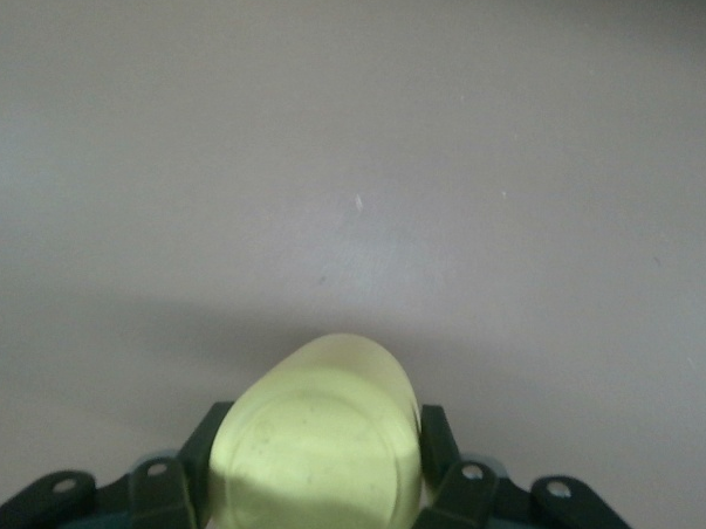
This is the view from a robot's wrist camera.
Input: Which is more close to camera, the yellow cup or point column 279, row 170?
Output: the yellow cup
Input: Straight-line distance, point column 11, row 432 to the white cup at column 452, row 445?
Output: white cup not found
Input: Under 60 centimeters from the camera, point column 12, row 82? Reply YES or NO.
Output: YES
